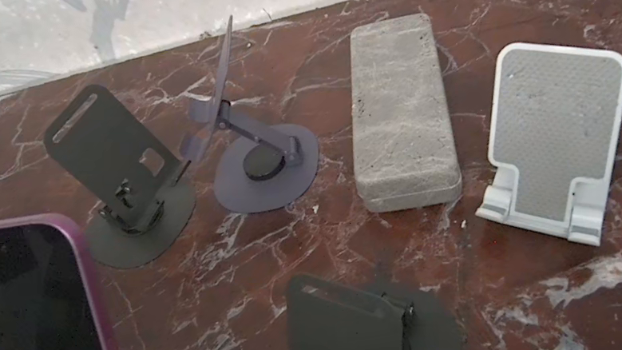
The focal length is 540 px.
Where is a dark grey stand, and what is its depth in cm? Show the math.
Position in the image: (99, 143)
Opposite edges: (49, 128), (175, 240)
Apparent size = sqrt((175 - 49)**2 + (240 - 128)**2) = 169 px
Physical size ~ 11.1 cm
Distance = focal length * physical size / apparent size = 540 * 11.1 / 169 = 35.5 cm
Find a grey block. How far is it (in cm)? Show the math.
Position in the image: (407, 173)
Opposite edges: (353, 124), (446, 105)
Apparent size = sqrt((446 - 353)**2 + (124 - 105)**2) = 95 px
Physical size ~ 6.4 cm
Distance = focal length * physical size / apparent size = 540 * 6.4 / 95 = 36.4 cm
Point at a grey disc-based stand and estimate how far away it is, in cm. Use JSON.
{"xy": [375, 346], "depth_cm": 23.5}
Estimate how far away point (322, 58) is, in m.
0.487
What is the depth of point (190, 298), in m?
0.355
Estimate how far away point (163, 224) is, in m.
0.401
